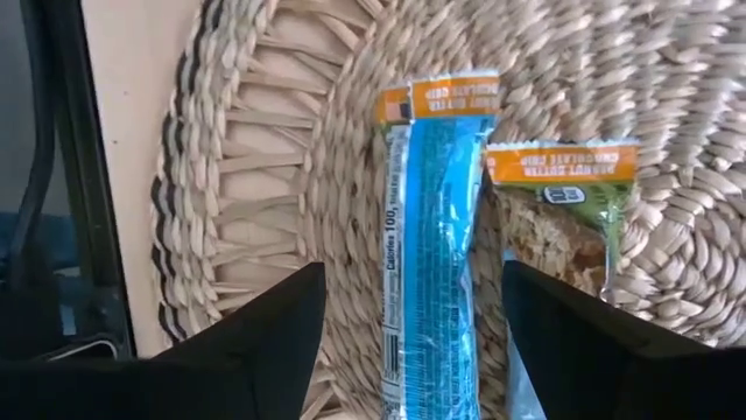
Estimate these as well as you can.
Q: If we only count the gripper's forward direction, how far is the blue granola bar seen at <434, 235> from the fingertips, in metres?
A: 0.010
